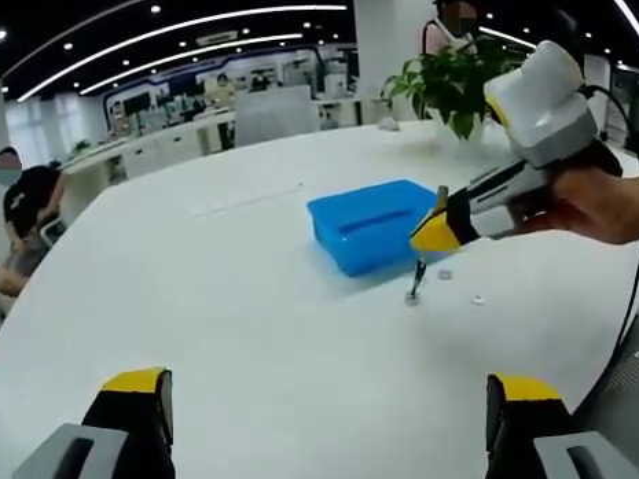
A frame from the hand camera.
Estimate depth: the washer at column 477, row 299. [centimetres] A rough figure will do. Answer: 28 cm
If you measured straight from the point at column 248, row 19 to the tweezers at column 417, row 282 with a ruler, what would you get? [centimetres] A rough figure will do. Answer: 521 cm
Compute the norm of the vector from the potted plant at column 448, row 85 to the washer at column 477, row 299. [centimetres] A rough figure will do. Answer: 56 cm
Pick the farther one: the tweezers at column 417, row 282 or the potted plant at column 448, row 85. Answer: the potted plant
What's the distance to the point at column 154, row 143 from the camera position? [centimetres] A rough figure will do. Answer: 218 cm
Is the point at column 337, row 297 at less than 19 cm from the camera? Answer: no
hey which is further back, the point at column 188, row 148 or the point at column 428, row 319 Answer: the point at column 188, row 148
